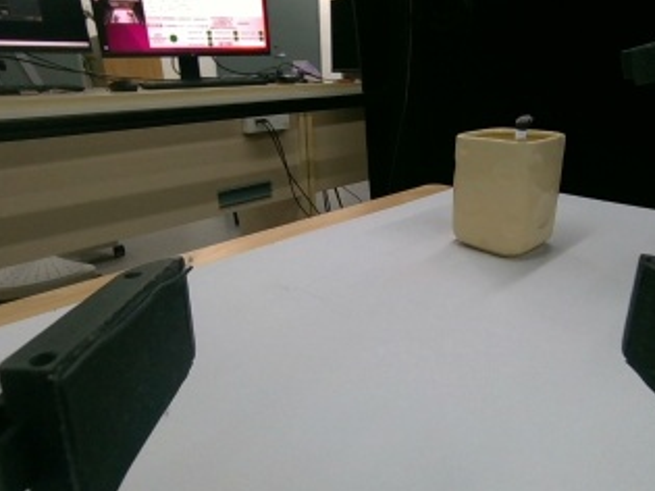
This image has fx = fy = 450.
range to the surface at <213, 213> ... 1.57 meters
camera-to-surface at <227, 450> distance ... 0.22 meters
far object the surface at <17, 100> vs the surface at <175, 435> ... the surface at <17, 100>
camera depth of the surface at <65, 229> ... 1.30 meters
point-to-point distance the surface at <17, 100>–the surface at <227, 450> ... 1.20 meters
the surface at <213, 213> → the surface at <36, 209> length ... 0.50 meters
